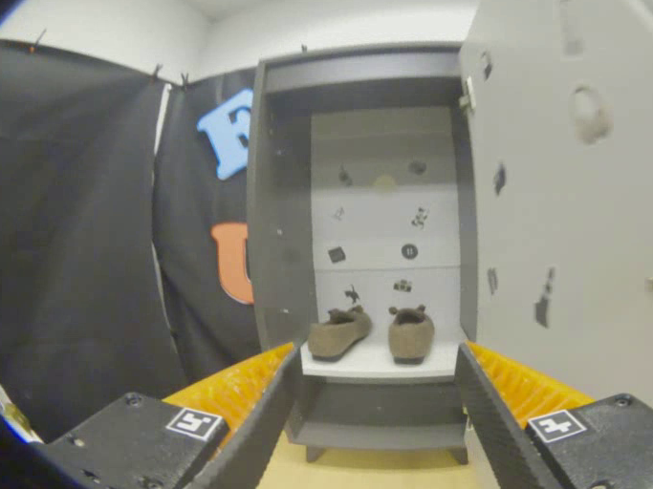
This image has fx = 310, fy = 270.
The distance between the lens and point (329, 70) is 0.50 m.
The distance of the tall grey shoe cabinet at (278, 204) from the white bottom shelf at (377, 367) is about 0.40 m.
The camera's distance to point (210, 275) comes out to 1.04 m.
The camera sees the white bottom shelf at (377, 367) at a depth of 0.51 m.
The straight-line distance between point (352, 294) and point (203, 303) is 0.61 m.
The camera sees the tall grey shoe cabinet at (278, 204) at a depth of 0.59 m.
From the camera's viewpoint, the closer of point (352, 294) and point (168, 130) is point (352, 294).
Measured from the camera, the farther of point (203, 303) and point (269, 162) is point (203, 303).
